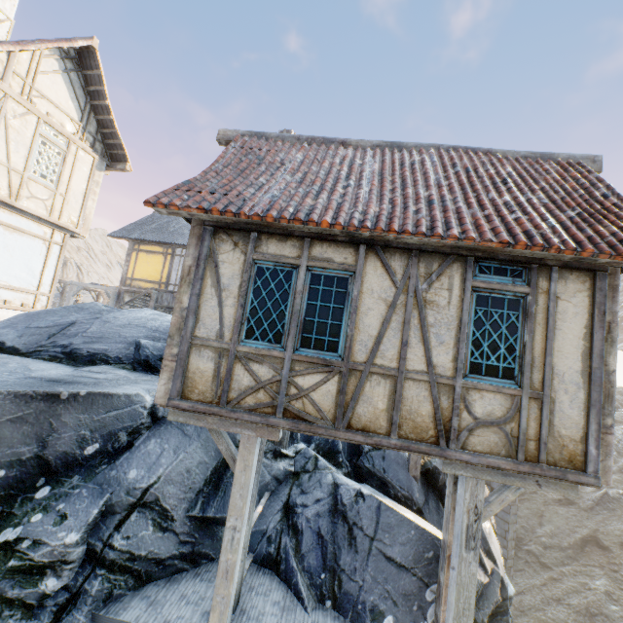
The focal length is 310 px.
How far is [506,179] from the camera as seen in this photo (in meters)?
5.79

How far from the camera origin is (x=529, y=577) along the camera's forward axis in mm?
15695

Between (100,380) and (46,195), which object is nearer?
(100,380)

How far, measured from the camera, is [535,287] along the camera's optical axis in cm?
443

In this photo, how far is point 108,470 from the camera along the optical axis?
5070mm

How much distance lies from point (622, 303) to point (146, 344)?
110882 millimetres

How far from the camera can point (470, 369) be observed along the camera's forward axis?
173 inches

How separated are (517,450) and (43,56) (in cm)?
1547

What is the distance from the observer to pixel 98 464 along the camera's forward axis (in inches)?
202

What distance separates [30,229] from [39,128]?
10.0ft

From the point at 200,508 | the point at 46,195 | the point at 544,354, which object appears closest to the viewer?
the point at 544,354

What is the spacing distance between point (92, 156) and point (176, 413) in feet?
37.1

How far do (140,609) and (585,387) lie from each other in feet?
23.6

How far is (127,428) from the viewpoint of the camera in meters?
5.43

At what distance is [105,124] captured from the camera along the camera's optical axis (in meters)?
11.4

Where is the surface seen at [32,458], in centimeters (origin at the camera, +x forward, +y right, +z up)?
(466, -418, -221)

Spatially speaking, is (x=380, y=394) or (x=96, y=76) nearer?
(x=380, y=394)

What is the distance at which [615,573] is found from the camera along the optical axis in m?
14.6

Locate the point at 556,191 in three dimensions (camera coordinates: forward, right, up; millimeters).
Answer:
(5496, 4320, 2121)

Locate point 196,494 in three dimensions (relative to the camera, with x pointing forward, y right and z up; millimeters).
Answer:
(5703, -2112, -3359)

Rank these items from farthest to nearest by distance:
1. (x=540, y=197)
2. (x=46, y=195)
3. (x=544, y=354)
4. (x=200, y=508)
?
(x=46, y=195) → (x=200, y=508) → (x=540, y=197) → (x=544, y=354)

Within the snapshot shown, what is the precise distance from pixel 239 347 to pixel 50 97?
1142 cm

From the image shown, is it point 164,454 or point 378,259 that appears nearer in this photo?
point 378,259
